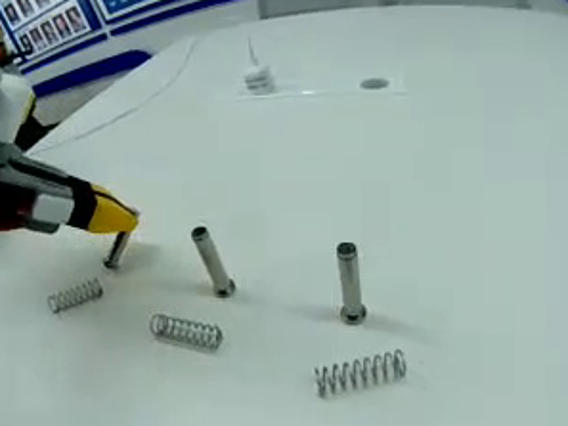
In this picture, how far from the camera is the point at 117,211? 30.4 cm.
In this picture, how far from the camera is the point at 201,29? 242.1 cm.
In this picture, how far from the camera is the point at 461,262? 26.8 cm.
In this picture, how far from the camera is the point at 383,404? 20.1 cm.
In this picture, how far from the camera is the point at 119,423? 21.5 cm.
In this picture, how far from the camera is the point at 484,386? 19.4 cm.
